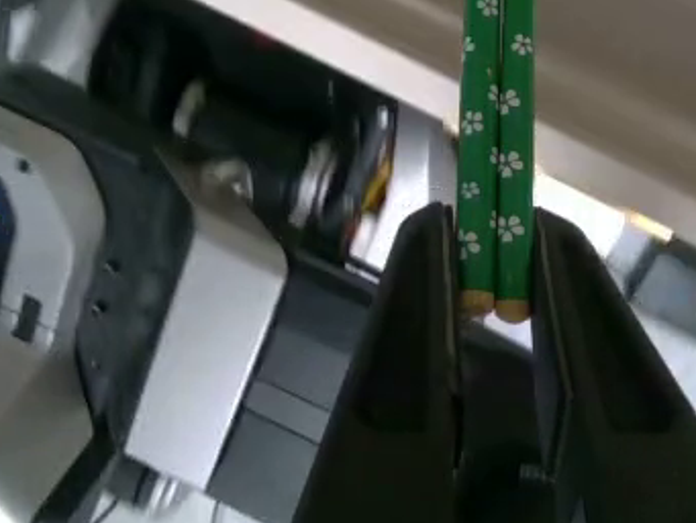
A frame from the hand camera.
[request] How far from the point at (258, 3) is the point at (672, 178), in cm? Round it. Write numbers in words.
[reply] Eighteen centimetres.
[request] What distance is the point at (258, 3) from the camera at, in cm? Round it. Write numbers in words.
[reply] Twenty-seven centimetres.
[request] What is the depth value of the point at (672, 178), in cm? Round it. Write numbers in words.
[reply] Twenty-six centimetres.
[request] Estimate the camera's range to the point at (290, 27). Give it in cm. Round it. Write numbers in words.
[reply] Twenty-seven centimetres.
